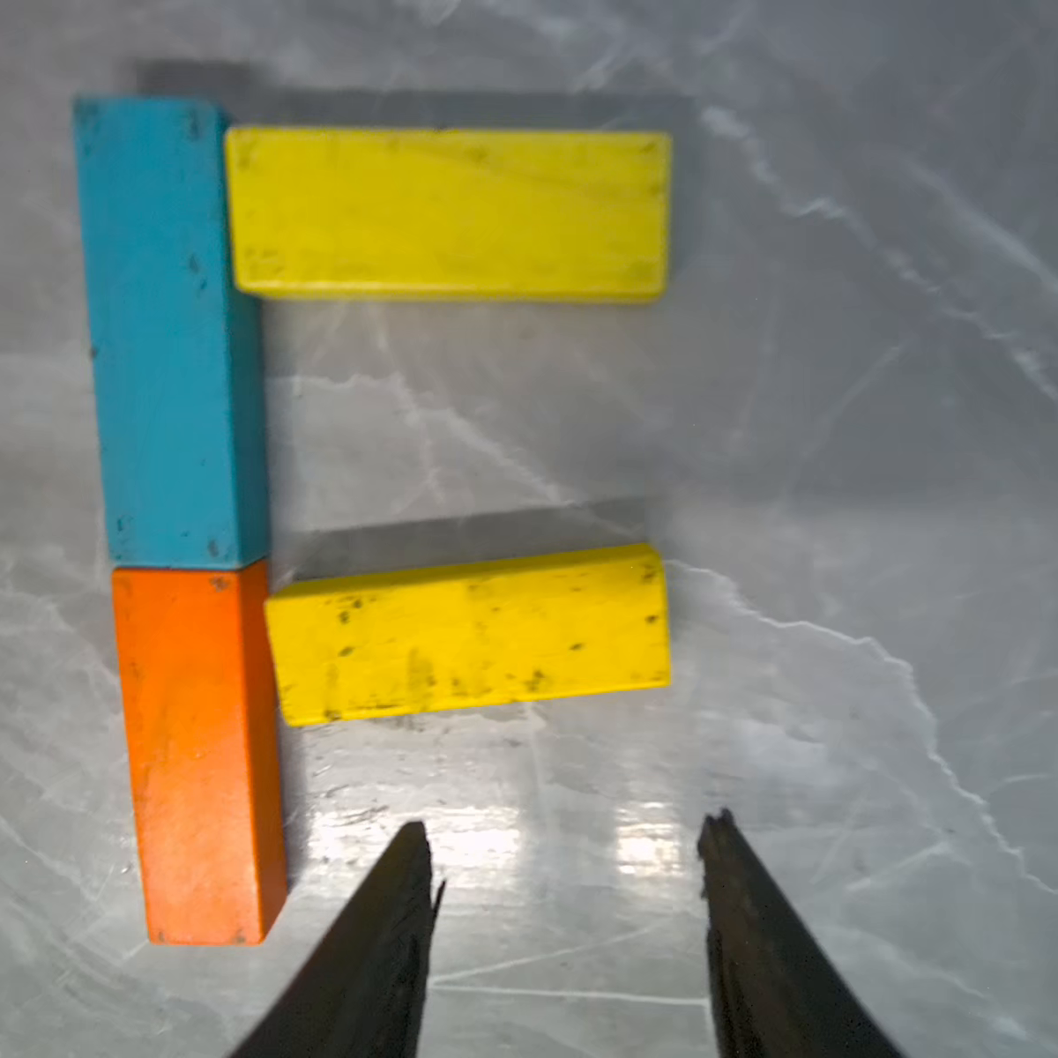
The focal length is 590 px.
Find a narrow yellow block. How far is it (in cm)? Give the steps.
Location: (485, 633)
Opposite edges: (274, 656), (666, 613)
Size in the image = sqrt((666 - 274)**2 + (656 - 613)**2) = 394 px
Physical size ~ 9.1 cm
Depth = focal length * physical size / size in the image = 590 * 9.1 / 394 = 13.6 cm
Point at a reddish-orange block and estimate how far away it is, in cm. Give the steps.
Location: (197, 674)
Opposite edges: (189, 570), (212, 944)
Size in the image = sqrt((212 - 189)**2 + (944 - 570)**2) = 375 px
Physical size ~ 8.9 cm
Depth = focal length * physical size / size in the image = 590 * 8.9 / 375 = 14.0 cm
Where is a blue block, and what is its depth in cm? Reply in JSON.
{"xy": [173, 324], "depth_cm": 12.5}
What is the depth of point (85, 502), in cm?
14.6
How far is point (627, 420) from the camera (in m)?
0.144
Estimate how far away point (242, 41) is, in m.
0.131
